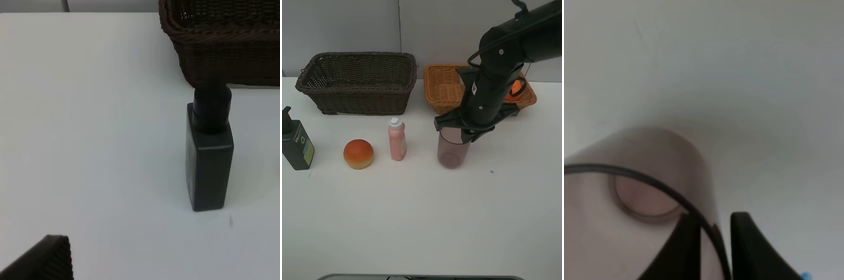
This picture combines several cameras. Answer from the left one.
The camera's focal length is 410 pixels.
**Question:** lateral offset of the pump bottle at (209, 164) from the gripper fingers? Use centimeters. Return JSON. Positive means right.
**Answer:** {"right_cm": 1.9}

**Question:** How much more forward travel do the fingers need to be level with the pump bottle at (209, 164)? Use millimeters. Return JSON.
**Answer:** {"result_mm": 221}

